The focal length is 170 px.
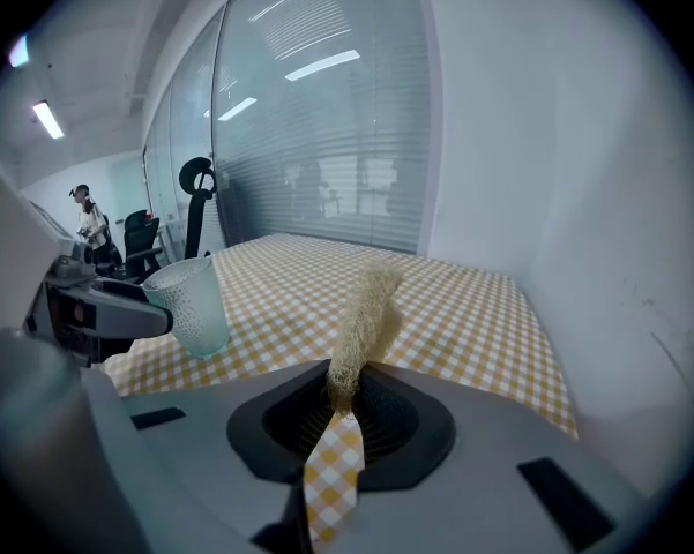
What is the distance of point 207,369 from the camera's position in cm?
14.4

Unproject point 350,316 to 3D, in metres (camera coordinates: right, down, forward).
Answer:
(0.002, 0.024, 0.104)

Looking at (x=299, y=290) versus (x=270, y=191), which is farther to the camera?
(x=270, y=191)

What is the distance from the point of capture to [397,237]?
0.472m

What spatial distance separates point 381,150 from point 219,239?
106.5 cm

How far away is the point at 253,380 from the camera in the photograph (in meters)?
0.068

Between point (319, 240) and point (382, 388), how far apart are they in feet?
1.709

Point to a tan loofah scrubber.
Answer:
(363, 319)

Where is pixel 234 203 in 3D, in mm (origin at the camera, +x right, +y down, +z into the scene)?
(-585, -384, 779)

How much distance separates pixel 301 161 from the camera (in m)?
0.514

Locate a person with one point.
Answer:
(90,224)

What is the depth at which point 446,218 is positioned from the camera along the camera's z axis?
371mm

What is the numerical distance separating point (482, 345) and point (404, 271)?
0.206 meters

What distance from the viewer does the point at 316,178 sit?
1.699 ft

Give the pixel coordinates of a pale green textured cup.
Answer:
(191, 305)

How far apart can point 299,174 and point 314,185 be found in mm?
77

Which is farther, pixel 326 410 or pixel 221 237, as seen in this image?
pixel 221 237

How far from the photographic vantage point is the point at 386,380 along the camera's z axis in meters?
0.075

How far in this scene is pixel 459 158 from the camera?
0.302 metres

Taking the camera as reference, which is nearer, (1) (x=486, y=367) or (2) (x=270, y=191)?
(1) (x=486, y=367)
